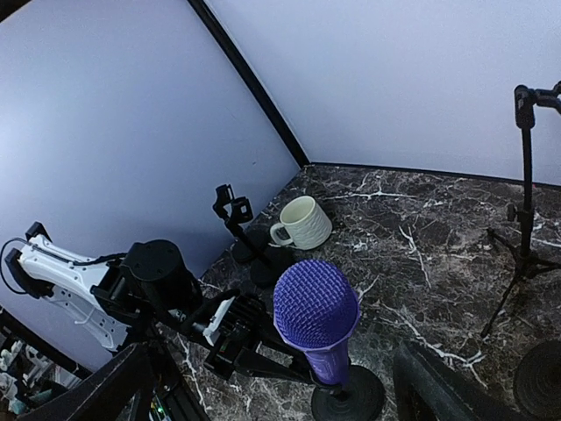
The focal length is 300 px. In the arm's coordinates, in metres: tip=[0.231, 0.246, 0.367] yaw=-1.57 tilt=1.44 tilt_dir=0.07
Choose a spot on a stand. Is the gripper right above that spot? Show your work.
Stand: pixel (529, 265)
Going straight down, the gripper lands: below the image
Error right in the image ~ 0.239 m
Error up in the image ~ 0.164 m
Image right, in the arm's axes = (cos(yaw), sin(yaw)) = (cos(-1.57), sin(-1.57)) = (0.001, -1.000)
Image up, in the arm's axes = (-sin(yaw), cos(yaw)) = (1.000, 0.001)
Move = error right * image right + error up * image up = 0.239 * (0.001, -1.000) + 0.164 * (1.000, 0.001) = (0.164, -0.239) m
Target = tip + move = (0.231, 0.246) + (0.164, -0.239) = (0.395, 0.007) m
Distance to move = sqrt(0.164**2 + (-0.239)**2) = 0.290 m
Lined up (within 0.02 m)? 0.290 >= 0.02, so no
